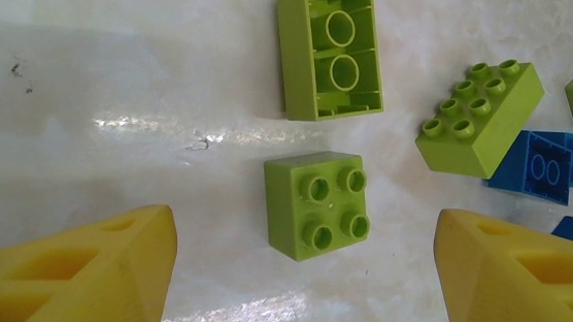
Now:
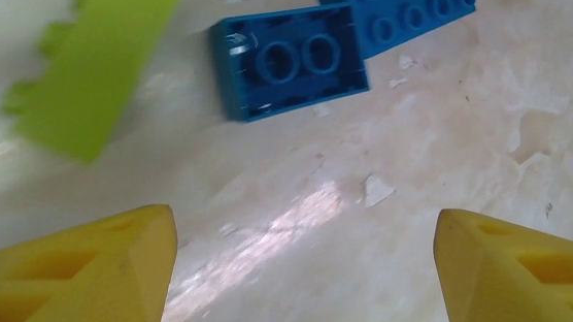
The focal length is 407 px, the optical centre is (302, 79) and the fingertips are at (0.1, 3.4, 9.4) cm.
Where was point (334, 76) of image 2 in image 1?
[555, 187]
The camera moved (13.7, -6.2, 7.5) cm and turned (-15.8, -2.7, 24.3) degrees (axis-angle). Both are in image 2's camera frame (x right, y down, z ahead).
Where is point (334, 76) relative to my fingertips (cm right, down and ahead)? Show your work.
Match in image 1: (555, 187)
Lens distortion: small
Without the rotation = (555, 187) rotated by (15.8, 2.7, -24.3) degrees = (582, -43)
Disparity in x = 582 - 334 = 248 px
Pixels from centre = 582 - 302 = 280 px
Depth = (focal length * move right - pixels from centre * move ahead) / disparity = (407 * 13.7 - 280 * 7.5) / 248 = (5575.9 - 2100) / 248 = 3475.9 / 248 = 14.0 cm
Right of the camera = (x - centre x) * depth / focal length = (334 - 302) * 14.0 / 407 = 1.1 cm
Down from the camera = (y - centre y) * depth / focal length = (76 - 79) * 14.0 / 407 = -0.1 cm
From the fingertips = (right, down, depth) - fingertips = (1.1, -0.1, 14.0) - (0.1, 3.4, 9.4) = (1.0, -3.5, 4.6) cm
If I closed now, would that point be between the fingertips? no
